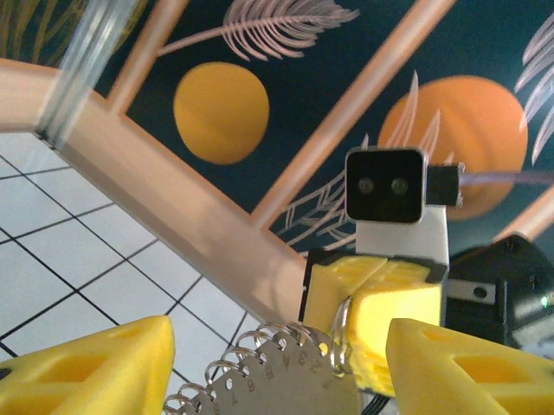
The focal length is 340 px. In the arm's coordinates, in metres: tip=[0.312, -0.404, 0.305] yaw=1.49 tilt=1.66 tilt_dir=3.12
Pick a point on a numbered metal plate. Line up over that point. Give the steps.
Numbered metal plate: at (286, 379)
Going straight down, the gripper lands at: (224, 395)
Error right in the image: about 0.014 m
Error up in the image: about 0.005 m
Image right, in the arm's axes = (cos(yaw), sin(yaw)) = (cos(1.49), sin(1.49)) = (0.081, 0.997)
Image up, in the arm's axes = (-sin(yaw), cos(yaw)) = (-0.997, 0.081)
Move = error right * image right + error up * image up = 0.014 * (0.081, 0.997) + 0.005 * (-0.997, 0.081) = (-0.004, 0.014) m
New position = tip + move = (0.312, -0.404) + (-0.004, 0.014) = (0.308, -0.390) m
Length of the move = sqrt((-0.004)^2 + 0.014^2) = 0.015 m
Lined up before the move (within 0.02 m)? 0.015 < 0.02, so yes
